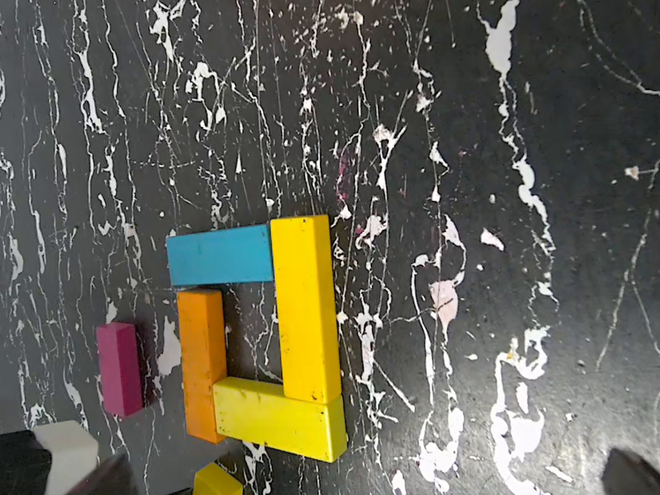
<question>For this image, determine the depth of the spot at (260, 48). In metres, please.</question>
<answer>0.272</answer>
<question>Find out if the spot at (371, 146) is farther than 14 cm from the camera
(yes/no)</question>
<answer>Yes</answer>
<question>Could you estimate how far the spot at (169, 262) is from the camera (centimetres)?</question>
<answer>32.2</answer>
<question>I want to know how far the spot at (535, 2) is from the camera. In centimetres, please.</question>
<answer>17.9</answer>
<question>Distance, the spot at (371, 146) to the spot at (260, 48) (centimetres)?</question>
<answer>9.3</answer>
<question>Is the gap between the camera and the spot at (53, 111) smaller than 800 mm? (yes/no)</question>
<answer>Yes</answer>
